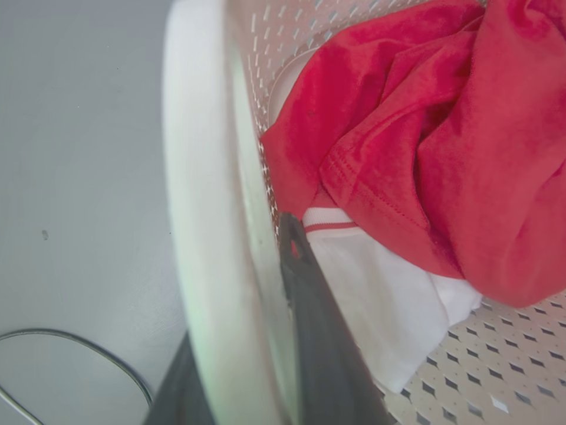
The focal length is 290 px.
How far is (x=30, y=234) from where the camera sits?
384mm

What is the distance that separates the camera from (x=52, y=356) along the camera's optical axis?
384 millimetres

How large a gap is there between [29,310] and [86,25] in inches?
15.11

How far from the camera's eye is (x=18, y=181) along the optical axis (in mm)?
381

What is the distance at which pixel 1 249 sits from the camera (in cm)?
38.6

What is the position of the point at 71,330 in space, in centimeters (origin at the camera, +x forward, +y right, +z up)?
(38.7, -29.2, -16.4)

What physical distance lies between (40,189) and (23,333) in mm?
204

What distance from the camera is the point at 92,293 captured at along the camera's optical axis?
386mm

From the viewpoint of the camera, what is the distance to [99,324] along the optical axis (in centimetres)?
38.5

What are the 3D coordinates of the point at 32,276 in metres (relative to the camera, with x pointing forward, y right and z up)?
(0.387, -0.352, -0.090)

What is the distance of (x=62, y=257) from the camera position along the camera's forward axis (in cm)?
38.5

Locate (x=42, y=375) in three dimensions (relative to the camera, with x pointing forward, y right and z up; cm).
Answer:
(38.7, -33.9, -23.0)

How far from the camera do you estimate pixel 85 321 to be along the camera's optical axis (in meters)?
0.386

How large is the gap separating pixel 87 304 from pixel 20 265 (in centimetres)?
11.4

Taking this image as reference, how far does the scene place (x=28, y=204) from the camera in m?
0.383
